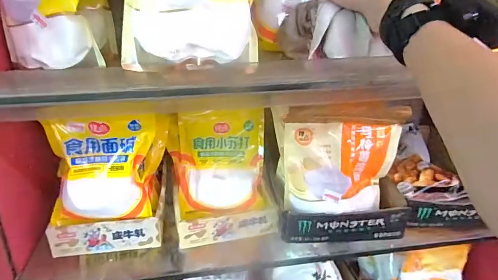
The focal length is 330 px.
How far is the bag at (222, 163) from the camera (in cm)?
55.3
